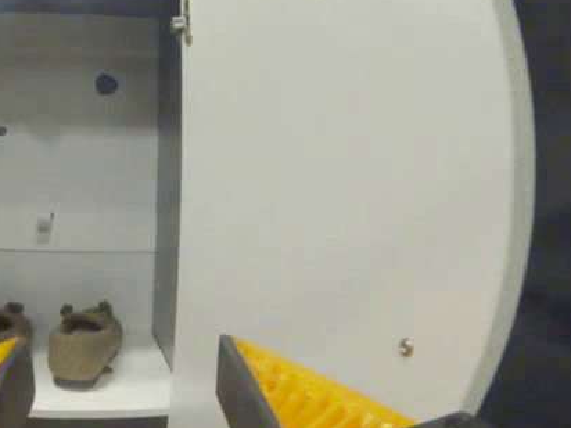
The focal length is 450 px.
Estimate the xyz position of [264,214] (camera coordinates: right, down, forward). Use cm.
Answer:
(-1.3, 0.0, 28.2)

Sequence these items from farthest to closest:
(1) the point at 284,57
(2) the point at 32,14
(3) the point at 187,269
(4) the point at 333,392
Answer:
(2) the point at 32,14
(3) the point at 187,269
(1) the point at 284,57
(4) the point at 333,392

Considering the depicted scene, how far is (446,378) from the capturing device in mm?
138

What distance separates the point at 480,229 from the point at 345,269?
7.9 cm

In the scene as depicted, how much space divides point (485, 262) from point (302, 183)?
0.410ft

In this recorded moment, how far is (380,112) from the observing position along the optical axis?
177mm

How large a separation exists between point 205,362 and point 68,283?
0.408 metres

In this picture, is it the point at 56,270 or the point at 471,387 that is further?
the point at 56,270

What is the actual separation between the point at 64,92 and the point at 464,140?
0.670 metres

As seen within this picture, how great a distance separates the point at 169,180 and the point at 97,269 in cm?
22.8

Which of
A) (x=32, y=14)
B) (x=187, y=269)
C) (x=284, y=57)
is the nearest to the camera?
(x=284, y=57)

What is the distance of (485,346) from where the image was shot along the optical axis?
12.6cm

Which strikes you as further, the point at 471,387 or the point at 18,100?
the point at 18,100

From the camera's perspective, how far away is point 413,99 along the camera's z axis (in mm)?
159

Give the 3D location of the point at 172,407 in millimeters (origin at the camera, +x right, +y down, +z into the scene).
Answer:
(-110, 257, 466)

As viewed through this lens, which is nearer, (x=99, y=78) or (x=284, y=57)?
(x=284, y=57)

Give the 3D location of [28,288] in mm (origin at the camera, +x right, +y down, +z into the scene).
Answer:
(-403, 151, 642)

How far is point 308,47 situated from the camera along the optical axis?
222mm

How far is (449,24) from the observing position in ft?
0.443

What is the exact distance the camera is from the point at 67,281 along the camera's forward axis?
2.195 feet

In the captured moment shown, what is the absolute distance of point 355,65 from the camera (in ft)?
0.617

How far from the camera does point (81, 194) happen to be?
0.665 m

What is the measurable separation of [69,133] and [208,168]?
0.398m
